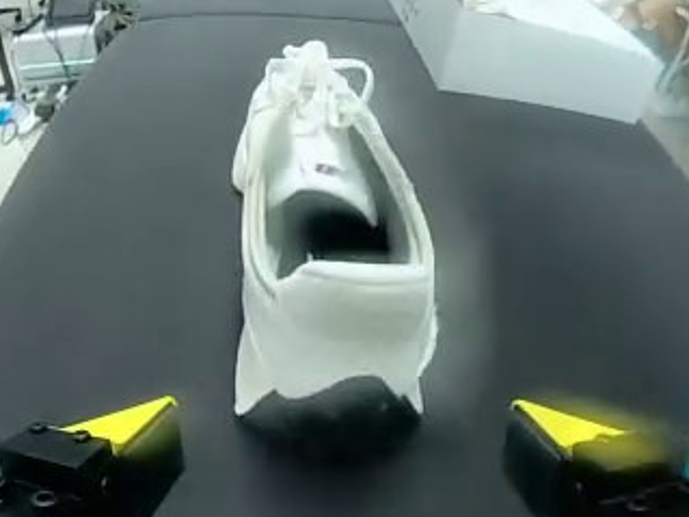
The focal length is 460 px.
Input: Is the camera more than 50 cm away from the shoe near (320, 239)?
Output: no
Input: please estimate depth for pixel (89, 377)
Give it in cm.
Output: 21.5 cm
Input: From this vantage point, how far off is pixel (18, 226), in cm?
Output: 27.3 cm
